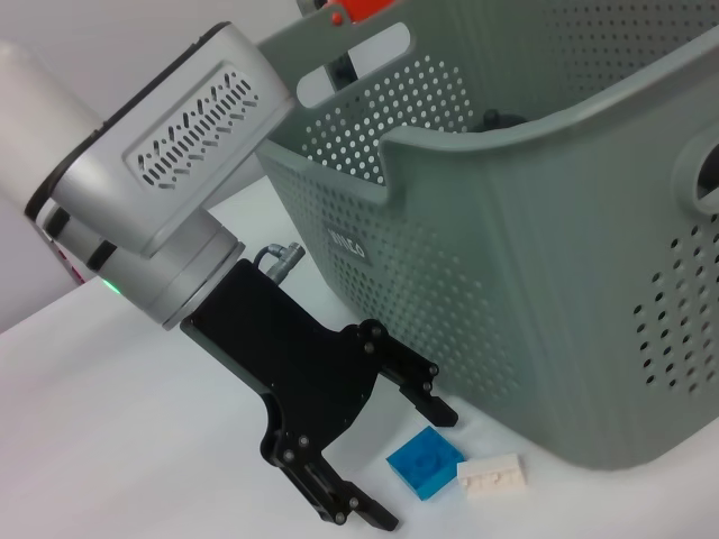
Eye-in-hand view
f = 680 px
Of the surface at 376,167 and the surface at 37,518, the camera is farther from the surface at 376,167.
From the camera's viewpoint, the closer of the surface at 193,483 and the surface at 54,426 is the surface at 193,483.
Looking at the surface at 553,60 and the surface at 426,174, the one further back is the surface at 553,60.
